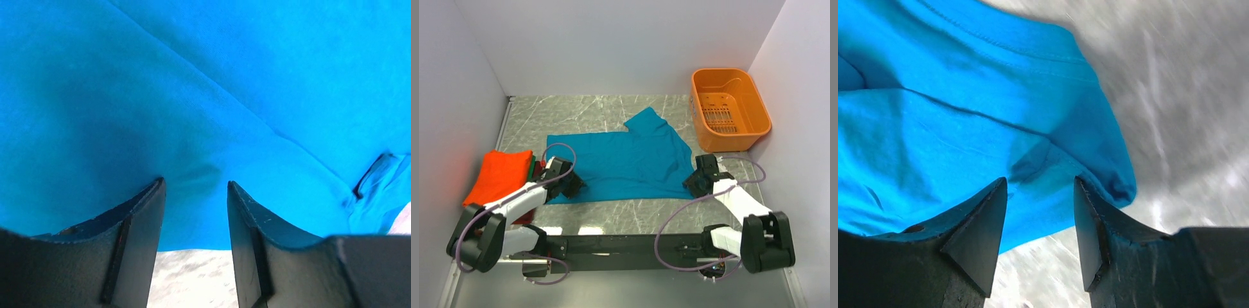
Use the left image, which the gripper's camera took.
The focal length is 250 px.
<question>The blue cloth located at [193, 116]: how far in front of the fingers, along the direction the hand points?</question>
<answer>Around 2.6 cm forward.</answer>
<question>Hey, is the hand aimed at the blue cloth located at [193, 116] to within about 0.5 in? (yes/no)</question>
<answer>no</answer>
